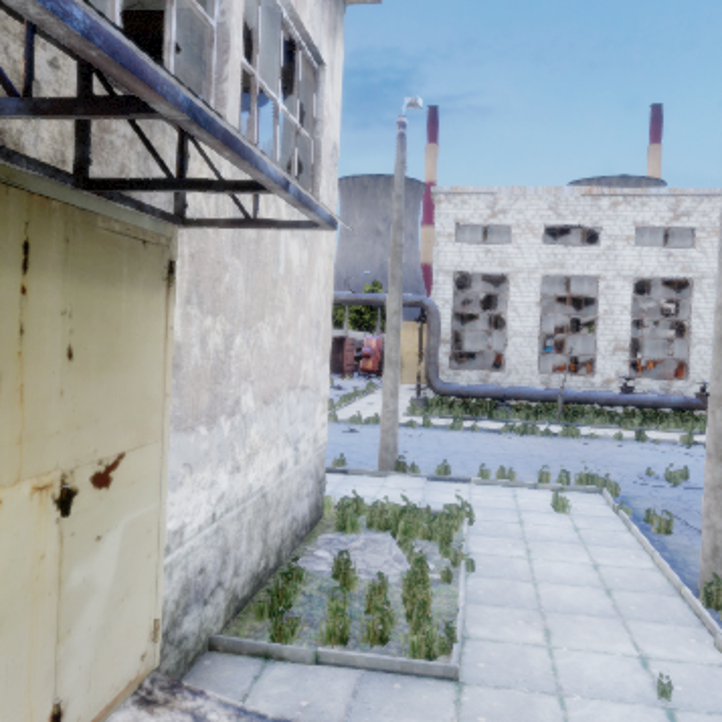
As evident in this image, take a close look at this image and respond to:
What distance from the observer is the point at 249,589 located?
27.7ft

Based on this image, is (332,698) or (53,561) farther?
(332,698)

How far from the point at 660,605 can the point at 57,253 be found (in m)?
8.50

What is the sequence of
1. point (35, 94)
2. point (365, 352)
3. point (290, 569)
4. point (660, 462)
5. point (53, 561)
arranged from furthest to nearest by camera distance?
point (365, 352)
point (660, 462)
point (290, 569)
point (53, 561)
point (35, 94)

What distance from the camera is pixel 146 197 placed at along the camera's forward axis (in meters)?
5.34

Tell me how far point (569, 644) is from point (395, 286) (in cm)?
1009

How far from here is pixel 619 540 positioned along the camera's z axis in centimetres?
1152

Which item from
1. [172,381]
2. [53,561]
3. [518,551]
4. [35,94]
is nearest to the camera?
[35,94]

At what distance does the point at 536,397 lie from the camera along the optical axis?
2891 cm

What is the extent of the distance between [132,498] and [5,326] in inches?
80.8

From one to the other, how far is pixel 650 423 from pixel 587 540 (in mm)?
16635

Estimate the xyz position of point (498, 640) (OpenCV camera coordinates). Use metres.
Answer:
(1.61, 3.23, 7.63)

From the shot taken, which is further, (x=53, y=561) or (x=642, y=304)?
(x=642, y=304)

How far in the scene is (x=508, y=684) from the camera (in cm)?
668

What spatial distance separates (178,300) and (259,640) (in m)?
4.01

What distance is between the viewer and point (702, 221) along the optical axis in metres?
31.4

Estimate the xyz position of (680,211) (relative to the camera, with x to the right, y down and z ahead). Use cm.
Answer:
(1603, -752, 3159)

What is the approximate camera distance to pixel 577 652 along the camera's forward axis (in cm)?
739

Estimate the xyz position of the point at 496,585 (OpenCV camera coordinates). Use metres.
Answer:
(1.94, 3.17, 9.28)

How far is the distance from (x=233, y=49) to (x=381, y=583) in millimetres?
6582

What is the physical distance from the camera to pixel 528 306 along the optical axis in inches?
1304

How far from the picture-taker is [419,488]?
1488 cm

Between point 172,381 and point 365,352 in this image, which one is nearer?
point 172,381
